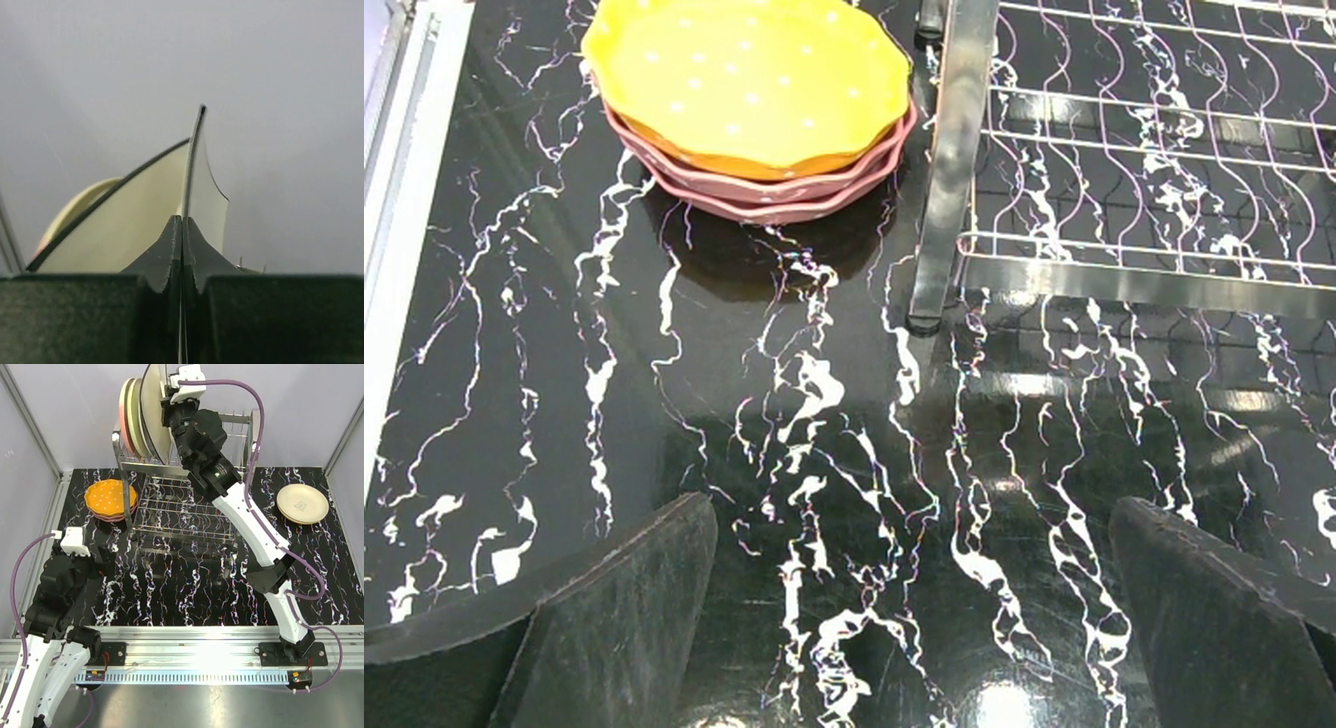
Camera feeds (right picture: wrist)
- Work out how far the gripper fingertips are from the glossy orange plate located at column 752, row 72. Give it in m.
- 0.392 meters
